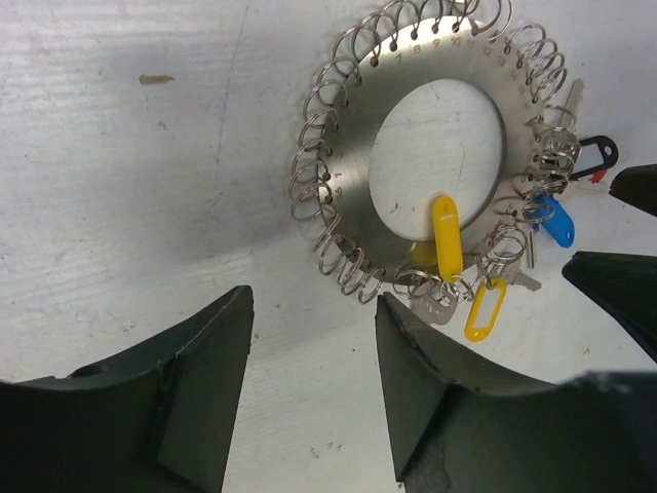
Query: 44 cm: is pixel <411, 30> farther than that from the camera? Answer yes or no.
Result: no
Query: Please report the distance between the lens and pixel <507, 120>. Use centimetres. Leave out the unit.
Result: 22.6
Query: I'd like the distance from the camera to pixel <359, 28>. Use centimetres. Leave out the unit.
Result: 17.8
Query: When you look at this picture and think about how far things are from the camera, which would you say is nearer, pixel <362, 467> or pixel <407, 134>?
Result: pixel <407, 134>
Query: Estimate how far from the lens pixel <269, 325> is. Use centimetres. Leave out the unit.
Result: 21.2
